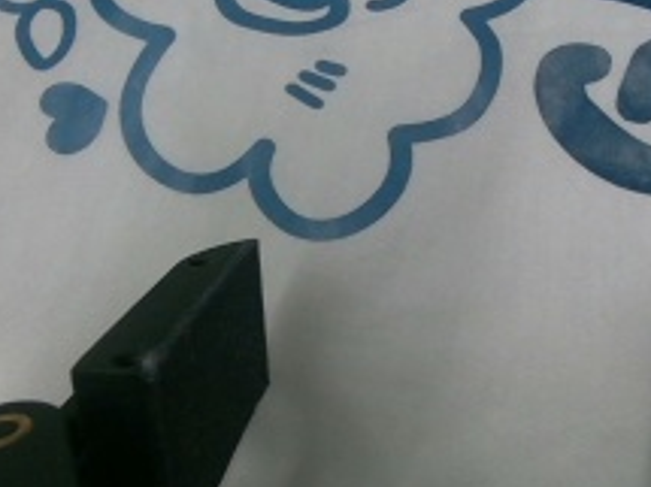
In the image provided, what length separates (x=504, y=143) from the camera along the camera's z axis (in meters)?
0.14

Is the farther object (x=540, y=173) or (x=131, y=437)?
(x=540, y=173)

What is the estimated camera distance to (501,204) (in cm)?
13.7

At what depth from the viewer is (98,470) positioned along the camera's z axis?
7.1 centimetres

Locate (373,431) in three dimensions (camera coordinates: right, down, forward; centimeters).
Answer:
(1.0, 3.6, 12.8)

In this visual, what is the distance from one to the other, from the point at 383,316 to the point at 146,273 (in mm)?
54

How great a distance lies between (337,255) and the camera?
0.14m

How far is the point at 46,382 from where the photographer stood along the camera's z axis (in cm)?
15.0

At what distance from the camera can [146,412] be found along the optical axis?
0.07 m

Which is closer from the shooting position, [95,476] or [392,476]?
[95,476]

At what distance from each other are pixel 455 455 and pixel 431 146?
0.07 meters

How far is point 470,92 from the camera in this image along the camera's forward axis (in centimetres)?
14.8

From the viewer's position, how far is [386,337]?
0.436 ft

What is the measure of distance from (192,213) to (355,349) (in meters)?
0.05

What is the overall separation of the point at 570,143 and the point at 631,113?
0.02m

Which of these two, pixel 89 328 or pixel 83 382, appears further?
pixel 89 328

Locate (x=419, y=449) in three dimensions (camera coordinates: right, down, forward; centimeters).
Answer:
(1.8, 4.0, 12.5)
